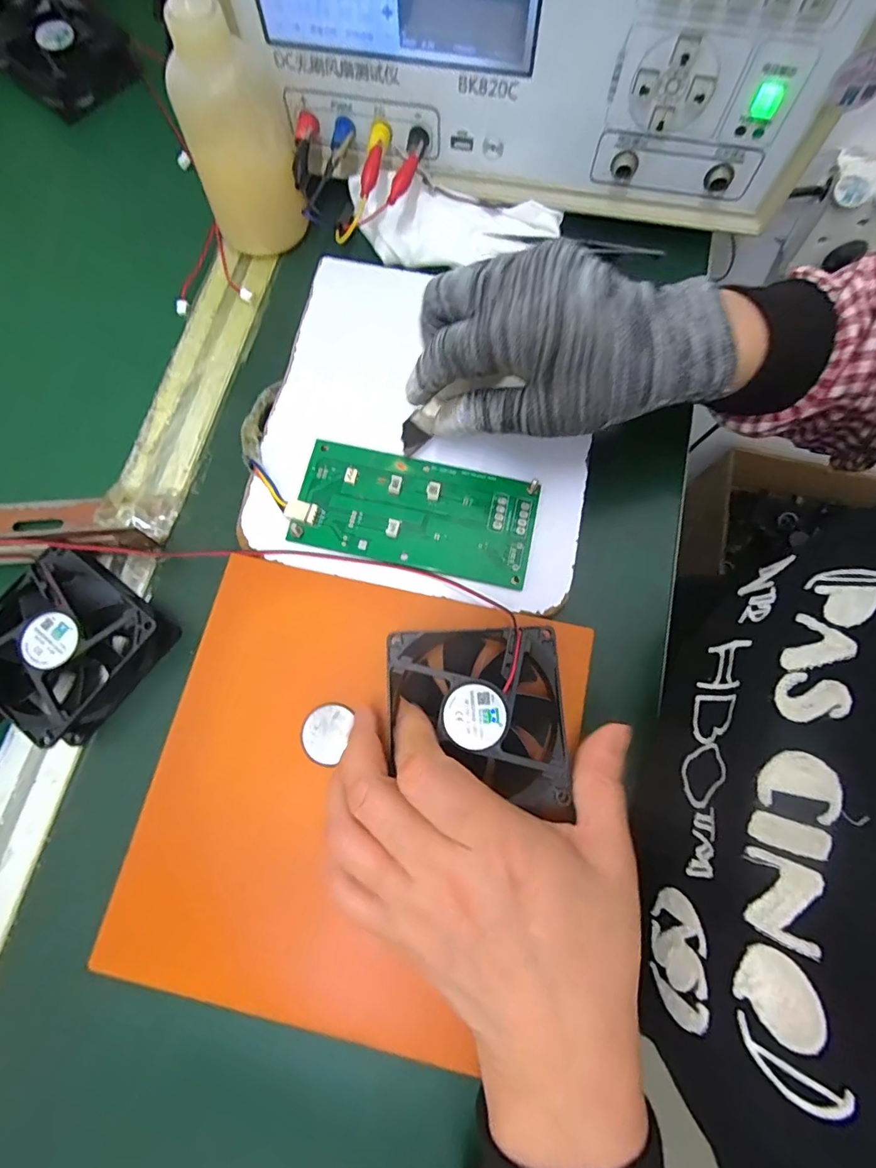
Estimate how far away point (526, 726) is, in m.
0.222
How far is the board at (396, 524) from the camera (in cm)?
28.1
